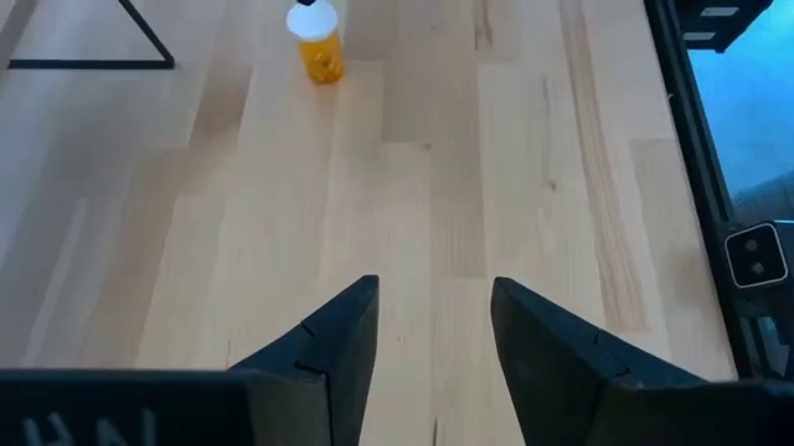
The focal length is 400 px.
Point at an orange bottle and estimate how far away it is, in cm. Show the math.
Location: (313, 20)
Endpoints: (299, 43), (338, 38)
Size in the image = √((338 − 299)² + (43 − 38)²) = 39 px
Actual size ≈ 3.6 cm
Distance = focal length × actual size / size in the image = 400 × 3.6 / 39 = 36.9 cm
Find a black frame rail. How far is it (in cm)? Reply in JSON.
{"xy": [29, 63], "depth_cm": 42.9}
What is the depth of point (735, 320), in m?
0.322
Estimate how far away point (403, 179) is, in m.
0.372
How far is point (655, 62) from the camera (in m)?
0.416
